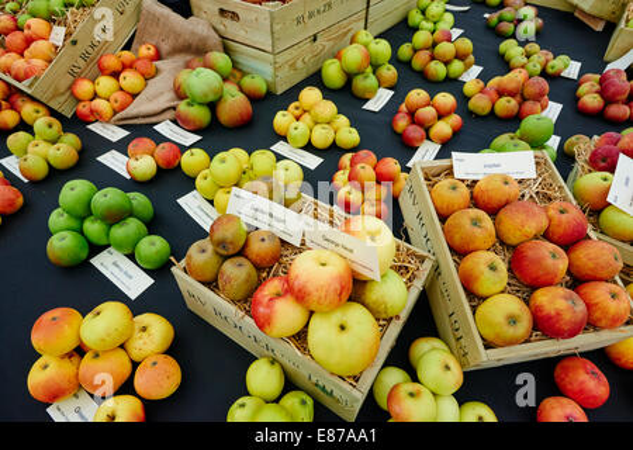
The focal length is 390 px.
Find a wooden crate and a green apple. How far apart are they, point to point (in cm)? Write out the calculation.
Wooden crate: pixel (287, 349), depth ≈ 51.5 cm
Green apple: pixel (265, 378), depth ≈ 54.3 cm
Offset across the image ≈ 5.9 cm
Depth offset = 54.3 − 51.5 = 2.8 cm
Distance = √(offset across the image² + depth offset²) = √(5.9² + 2.8²) = 6.5 cm
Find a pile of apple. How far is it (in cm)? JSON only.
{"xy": [532, 262], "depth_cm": 55.6}
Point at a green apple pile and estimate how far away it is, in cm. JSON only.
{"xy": [426, 387], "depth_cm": 53.2}
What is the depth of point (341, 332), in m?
0.462
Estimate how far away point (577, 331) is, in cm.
51.6
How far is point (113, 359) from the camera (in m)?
0.555
